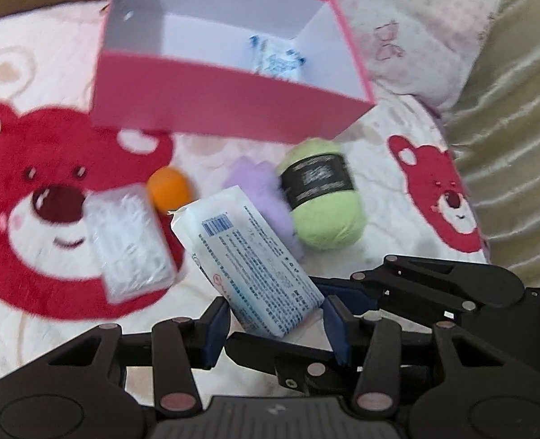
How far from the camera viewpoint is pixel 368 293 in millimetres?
181

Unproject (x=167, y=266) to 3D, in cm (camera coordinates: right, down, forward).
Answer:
(-8.4, 3.8, 26.4)

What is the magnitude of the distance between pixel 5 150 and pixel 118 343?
10.75 inches

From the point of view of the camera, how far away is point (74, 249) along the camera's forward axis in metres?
0.247

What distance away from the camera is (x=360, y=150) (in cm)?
45.7

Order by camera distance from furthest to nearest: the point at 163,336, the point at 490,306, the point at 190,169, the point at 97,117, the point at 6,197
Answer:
1. the point at 190,169
2. the point at 97,117
3. the point at 6,197
4. the point at 490,306
5. the point at 163,336

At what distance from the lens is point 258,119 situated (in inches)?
13.20

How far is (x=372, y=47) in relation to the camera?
1.564 feet

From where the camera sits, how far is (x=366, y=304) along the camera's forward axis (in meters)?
0.182

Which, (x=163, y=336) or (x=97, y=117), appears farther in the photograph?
(x=97, y=117)

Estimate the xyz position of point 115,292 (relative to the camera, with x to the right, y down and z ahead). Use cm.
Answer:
(-12.0, 5.5, 23.5)

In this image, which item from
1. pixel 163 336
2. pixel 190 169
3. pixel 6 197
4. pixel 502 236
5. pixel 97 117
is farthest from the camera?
pixel 502 236

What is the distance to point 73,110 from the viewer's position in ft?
0.930

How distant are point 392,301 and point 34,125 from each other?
1.103ft

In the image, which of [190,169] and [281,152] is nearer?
[190,169]

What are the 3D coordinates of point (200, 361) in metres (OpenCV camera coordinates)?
(-0.022, 0.044, 0.097)

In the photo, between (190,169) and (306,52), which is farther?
(306,52)

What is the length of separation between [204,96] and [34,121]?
0.173 meters

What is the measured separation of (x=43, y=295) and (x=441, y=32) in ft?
2.211

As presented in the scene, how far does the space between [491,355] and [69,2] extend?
0.503 m

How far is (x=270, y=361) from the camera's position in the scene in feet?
0.430

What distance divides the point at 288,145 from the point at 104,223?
0.773 feet

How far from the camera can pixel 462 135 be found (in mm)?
866
